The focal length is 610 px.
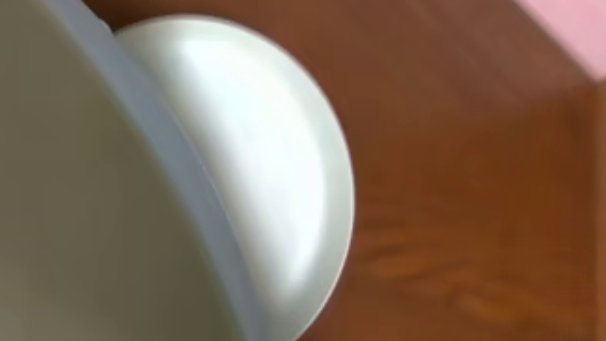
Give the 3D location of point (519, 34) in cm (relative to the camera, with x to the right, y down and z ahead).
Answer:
(22.6, -14.3, 66.3)

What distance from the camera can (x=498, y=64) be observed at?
24.45 inches

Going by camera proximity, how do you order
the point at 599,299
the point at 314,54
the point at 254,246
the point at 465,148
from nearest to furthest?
1. the point at 254,246
2. the point at 314,54
3. the point at 465,148
4. the point at 599,299

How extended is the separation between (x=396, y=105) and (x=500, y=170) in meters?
0.16

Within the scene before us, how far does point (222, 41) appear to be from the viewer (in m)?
0.32

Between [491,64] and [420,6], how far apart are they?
0.375 ft

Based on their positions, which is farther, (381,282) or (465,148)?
(465,148)

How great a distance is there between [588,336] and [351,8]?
444 mm

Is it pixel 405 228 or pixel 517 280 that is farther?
pixel 517 280

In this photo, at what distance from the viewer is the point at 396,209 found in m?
0.47

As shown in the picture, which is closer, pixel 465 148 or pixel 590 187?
pixel 465 148

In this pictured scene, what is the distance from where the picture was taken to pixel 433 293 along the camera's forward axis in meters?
0.49

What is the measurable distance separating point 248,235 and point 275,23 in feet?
0.51

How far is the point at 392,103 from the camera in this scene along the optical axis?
19.38 inches

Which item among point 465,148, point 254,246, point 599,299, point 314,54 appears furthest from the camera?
point 599,299

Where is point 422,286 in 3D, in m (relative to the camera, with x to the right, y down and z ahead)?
(0.092, 0.091, 0.478)

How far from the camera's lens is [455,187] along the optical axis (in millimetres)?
534

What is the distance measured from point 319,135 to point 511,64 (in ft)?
1.18

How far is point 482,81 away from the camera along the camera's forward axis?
23.33 inches

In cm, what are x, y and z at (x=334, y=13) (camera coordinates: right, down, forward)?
(2.3, -11.7, 46.0)

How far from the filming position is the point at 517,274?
0.58 metres

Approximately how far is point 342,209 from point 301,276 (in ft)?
0.15

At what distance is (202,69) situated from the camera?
1.063 ft
